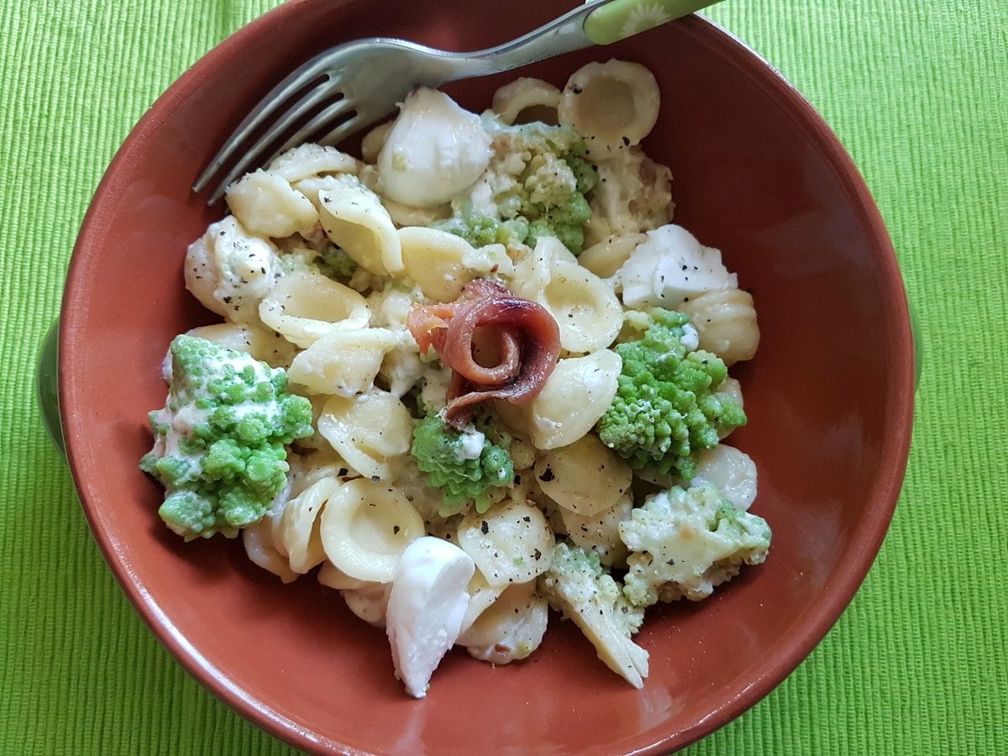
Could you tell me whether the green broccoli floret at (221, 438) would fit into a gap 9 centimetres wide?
Yes.
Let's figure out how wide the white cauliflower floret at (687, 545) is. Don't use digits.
Four centimetres.
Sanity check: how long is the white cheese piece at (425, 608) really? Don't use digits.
Four centimetres.
